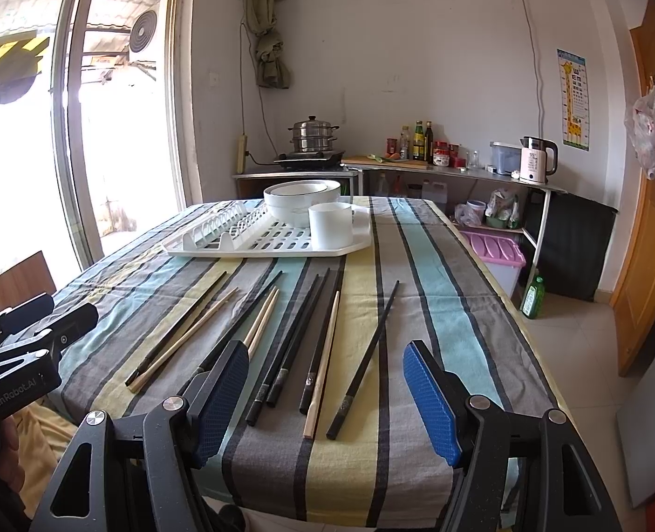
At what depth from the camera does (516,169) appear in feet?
4.189

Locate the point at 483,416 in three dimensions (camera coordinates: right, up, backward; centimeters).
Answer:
(4.4, -4.2, -6.4)

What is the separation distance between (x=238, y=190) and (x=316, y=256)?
1380mm

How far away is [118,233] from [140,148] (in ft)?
4.110

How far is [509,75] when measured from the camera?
1225 mm

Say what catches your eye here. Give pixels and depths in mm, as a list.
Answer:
- pink-lidded bin [496,249]: 1372 mm
- green bottle [532,298]: 1278 mm

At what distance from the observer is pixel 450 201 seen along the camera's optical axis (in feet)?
5.482

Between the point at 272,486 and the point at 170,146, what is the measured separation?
157.6 centimetres

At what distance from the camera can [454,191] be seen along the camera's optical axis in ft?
5.426

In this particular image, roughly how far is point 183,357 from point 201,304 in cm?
9.8

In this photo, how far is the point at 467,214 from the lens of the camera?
1.555 meters

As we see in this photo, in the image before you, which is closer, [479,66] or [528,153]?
[528,153]

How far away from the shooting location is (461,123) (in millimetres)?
1480

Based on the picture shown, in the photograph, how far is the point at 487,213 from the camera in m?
1.518

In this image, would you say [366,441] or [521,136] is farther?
[521,136]

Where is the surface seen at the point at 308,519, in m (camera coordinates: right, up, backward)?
(-0.013, -0.175, -0.140)

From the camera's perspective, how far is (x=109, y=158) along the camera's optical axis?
2351mm

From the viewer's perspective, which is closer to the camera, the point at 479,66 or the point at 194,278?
the point at 194,278
